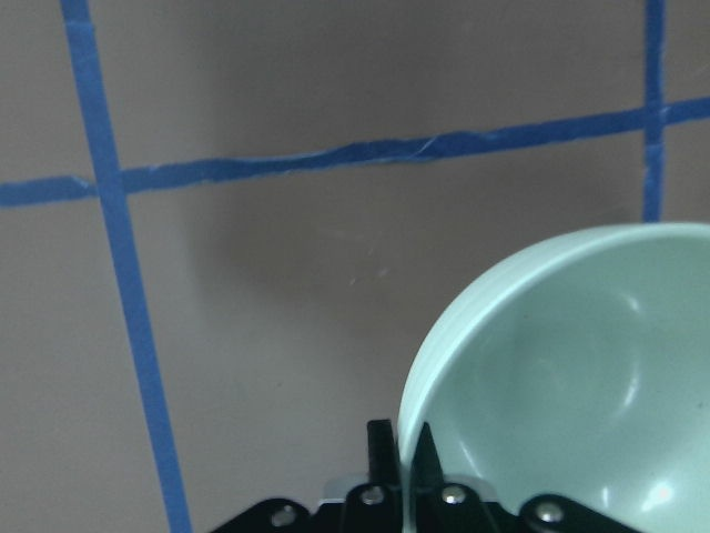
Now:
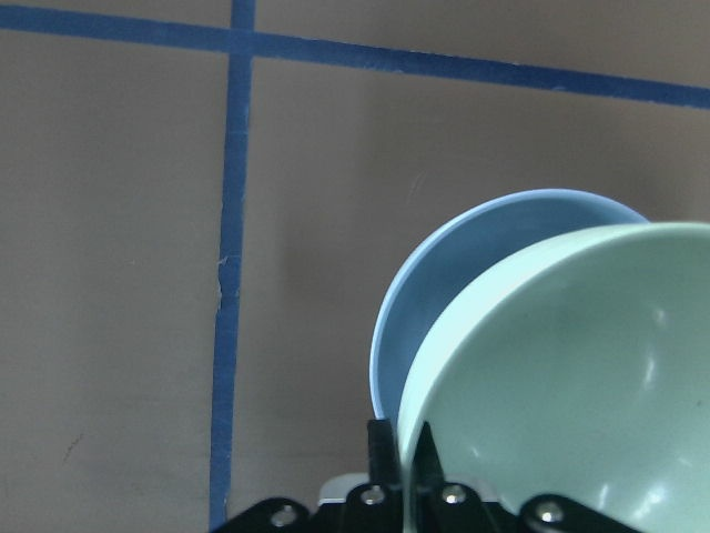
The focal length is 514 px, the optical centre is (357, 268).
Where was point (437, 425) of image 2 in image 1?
moved
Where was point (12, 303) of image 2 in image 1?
out of view
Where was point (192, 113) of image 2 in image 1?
out of view
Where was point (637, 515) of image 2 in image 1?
moved
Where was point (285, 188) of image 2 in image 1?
out of view
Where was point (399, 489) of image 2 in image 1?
on the gripper
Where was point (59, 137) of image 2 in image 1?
out of view
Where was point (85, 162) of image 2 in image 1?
out of view
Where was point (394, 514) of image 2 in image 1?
on the gripper
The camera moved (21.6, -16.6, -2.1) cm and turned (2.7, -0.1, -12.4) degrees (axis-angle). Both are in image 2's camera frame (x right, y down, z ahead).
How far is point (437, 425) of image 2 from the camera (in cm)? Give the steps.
Same point in image 1: it moved, so can't triangulate
Estimated depth ≈ 17.7 cm
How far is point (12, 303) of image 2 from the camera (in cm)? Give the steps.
Same point in image 1: out of view, so can't triangulate
Estimated depth ≈ 22.8 cm
